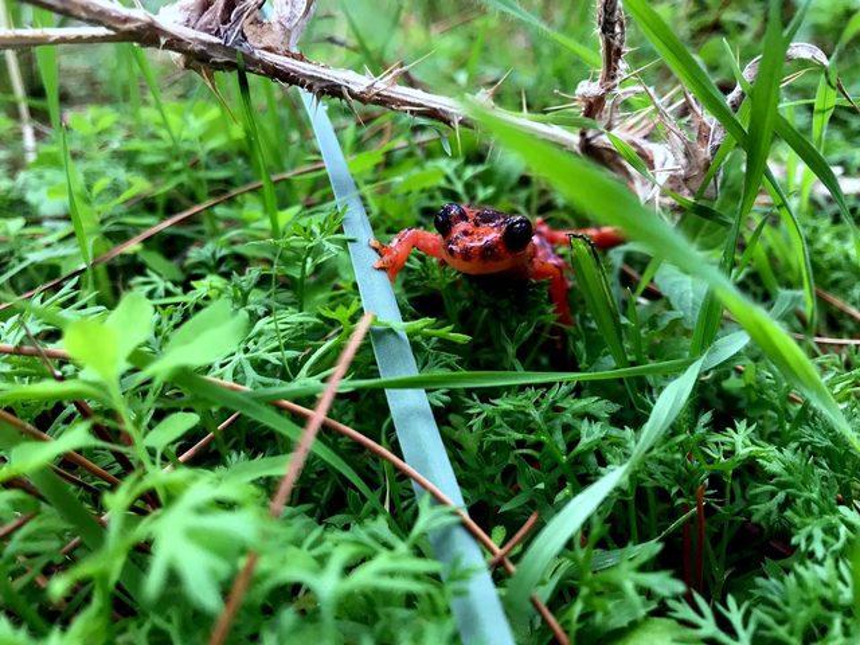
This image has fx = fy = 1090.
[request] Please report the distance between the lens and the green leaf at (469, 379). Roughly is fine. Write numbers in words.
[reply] Twelve centimetres
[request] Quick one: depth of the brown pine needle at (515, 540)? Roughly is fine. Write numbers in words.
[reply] Eleven centimetres
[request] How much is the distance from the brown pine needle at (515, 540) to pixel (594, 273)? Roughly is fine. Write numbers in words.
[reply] Four centimetres
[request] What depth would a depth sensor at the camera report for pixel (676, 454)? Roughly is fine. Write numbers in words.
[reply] Twelve centimetres
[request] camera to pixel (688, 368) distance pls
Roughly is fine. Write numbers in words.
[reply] Thirteen centimetres
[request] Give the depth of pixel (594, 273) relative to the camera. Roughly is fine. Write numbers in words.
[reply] Fourteen centimetres
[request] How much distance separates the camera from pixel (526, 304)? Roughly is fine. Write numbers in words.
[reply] Fifteen centimetres
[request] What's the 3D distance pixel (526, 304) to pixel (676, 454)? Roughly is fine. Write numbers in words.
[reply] Four centimetres
